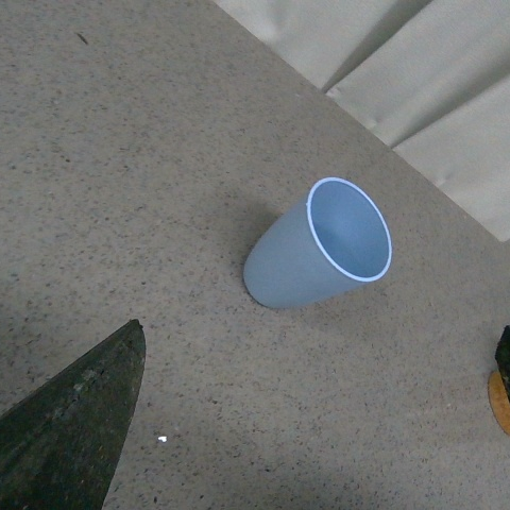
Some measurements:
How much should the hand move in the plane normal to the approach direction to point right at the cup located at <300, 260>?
right 3 mm and down 73 mm
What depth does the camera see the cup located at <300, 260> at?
281 mm
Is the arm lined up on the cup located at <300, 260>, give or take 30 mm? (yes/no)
no
